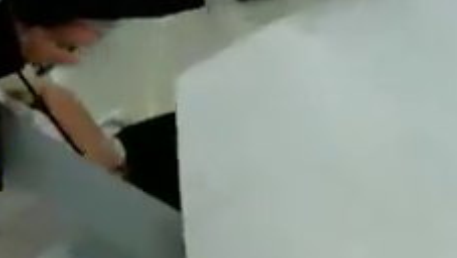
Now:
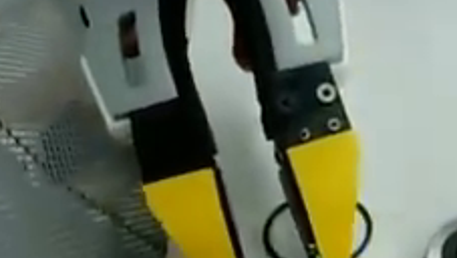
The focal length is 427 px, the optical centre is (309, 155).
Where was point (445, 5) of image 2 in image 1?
[425, 43]
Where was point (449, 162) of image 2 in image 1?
out of view
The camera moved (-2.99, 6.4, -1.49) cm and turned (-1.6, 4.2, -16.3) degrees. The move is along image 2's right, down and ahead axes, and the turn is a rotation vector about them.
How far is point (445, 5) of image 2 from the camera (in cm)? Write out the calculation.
Same point in image 1: (425, 43)
Lens distortion: too large to triangulate
Depth ~ 37.1 cm
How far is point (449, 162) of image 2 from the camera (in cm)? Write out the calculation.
Same point in image 1: out of view, so can't triangulate
Depth ~ 19.6 cm
